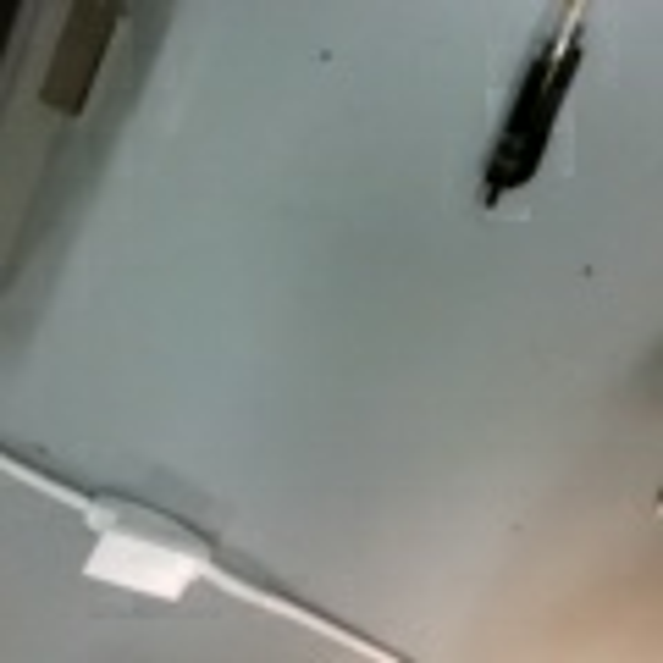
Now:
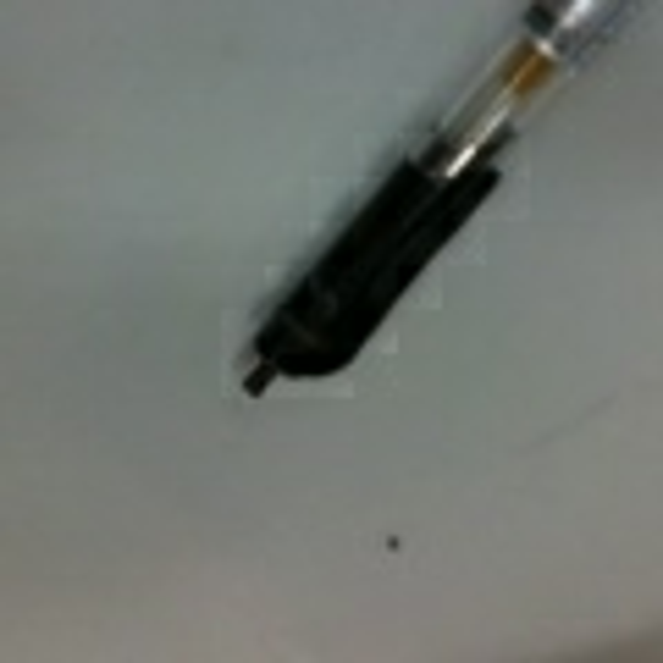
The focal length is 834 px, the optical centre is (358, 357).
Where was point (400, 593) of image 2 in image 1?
[601, 300]
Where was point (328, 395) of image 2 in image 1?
[529, 198]
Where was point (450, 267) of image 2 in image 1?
[572, 106]
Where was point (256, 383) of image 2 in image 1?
[492, 200]
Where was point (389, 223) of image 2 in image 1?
[535, 92]
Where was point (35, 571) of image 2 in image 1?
[402, 353]
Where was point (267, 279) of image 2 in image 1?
[481, 147]
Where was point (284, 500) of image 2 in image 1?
[521, 266]
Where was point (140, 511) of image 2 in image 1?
[448, 299]
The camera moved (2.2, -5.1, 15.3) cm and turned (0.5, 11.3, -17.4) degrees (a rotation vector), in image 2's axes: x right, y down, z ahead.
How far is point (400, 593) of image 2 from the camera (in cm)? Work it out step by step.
In image 1: (601, 300)
Lens distortion: small
Corrected for the turn = (601, 300) rotated by (-0.5, -11.3, 17.4) degrees = (437, 357)
Shift in y = 357 - 593 = -236 px
Pixels from centre = 357 - 357 = 0 px
Depth = (focal length * move down - pixels from centre * move ahead) / shift = (834 * (-5.1) - 0 * 15.3) / (-236) = (-4253.4 - 0) / (-236) = -4253.4 / (-236) = 18.0 cm
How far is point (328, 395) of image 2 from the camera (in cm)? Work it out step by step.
In image 1: (529, 198)
Lens distortion: small
Corrected for the turn = (529, 198) rotated by (-0.5, -11.3, 17.4) degrees = (402, 242)
Shift in y = 242 - 395 = -153 px
Pixels from centre = 242 - 357 = -115 px
Depth = (focal length * move down - pixels from centre * move ahead) / shift = (834 * (-5.1) - (-115) * 15.3) / (-153) = (-4253.4 - (-1759.5)) / (-153) = -2493.9 / (-153) = 16.3 cm
